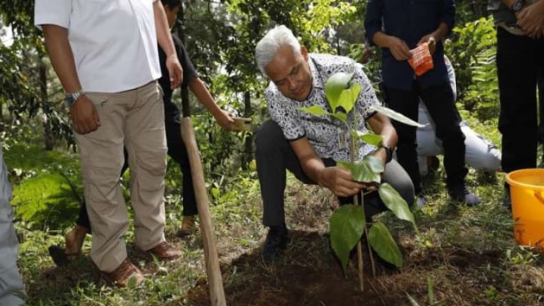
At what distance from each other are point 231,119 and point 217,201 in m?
0.93

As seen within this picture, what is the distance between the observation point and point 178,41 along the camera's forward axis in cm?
324

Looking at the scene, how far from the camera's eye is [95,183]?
8.52 feet

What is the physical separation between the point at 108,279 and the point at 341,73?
1.54 m

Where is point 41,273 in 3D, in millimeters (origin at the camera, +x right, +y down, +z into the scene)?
(-1209, 630, 2969)

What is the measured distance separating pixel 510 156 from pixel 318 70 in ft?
4.11

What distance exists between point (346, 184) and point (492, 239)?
1.01 metres

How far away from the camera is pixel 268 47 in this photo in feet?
7.61

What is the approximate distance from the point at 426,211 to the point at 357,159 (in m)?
1.01

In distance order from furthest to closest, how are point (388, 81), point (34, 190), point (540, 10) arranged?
point (34, 190) > point (388, 81) > point (540, 10)

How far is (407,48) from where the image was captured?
10.1ft

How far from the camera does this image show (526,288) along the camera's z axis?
84.8 inches

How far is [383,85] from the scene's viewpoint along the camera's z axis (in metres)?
3.29

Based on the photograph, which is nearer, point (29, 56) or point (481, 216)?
point (481, 216)

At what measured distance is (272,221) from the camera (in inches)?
107

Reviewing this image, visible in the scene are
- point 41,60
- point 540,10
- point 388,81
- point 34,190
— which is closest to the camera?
point 540,10

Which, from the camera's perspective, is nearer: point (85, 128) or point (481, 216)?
point (85, 128)

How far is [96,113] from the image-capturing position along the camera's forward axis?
249 cm

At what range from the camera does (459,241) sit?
2.66m

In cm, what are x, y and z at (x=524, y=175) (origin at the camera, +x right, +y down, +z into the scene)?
(121, 11, 271)

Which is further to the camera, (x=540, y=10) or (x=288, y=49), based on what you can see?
(x=540, y=10)

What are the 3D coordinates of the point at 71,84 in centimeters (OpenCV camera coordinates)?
(-86, -29, 243)

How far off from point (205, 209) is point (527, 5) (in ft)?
6.32
